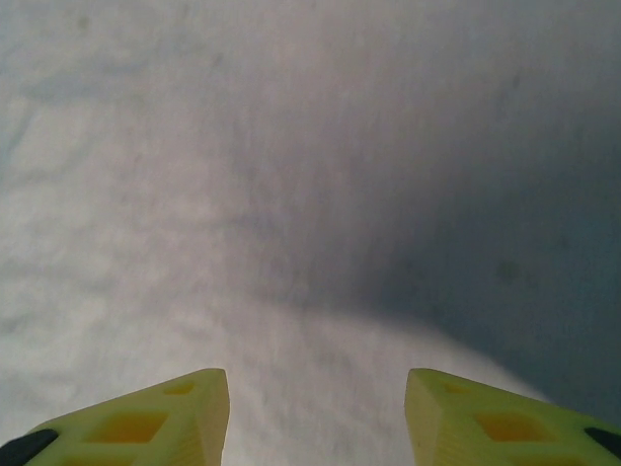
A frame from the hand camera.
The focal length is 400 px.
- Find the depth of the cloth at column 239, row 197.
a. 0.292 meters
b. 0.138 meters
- b.
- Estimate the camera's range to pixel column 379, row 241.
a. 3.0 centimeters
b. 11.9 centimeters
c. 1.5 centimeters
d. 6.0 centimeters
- b.
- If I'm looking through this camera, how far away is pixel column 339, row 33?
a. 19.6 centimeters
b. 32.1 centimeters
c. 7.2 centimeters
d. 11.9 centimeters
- d.
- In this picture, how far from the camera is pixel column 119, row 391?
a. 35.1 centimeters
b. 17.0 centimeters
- b.
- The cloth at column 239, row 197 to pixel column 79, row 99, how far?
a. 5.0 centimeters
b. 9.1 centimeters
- b.
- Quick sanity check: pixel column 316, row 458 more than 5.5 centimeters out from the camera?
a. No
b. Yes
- b.
